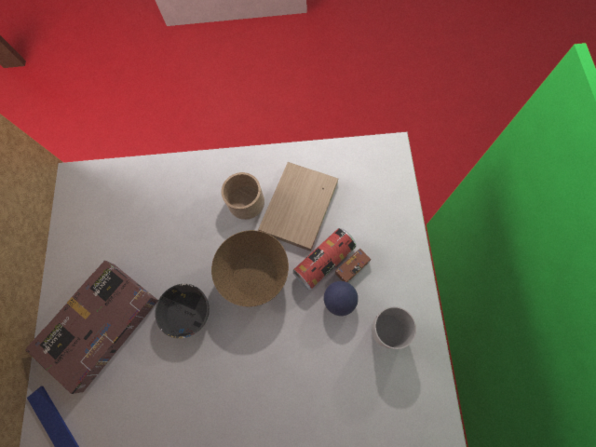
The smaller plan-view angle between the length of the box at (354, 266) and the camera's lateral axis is 42 degrees.
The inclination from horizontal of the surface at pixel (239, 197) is 0 degrees.
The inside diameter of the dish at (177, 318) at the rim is 3.9 inches.
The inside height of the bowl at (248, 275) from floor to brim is 2.7 inches.
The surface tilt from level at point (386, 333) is 0 degrees.
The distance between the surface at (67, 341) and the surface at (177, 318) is 8.1 inches.
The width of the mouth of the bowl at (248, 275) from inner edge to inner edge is 5.7 inches.
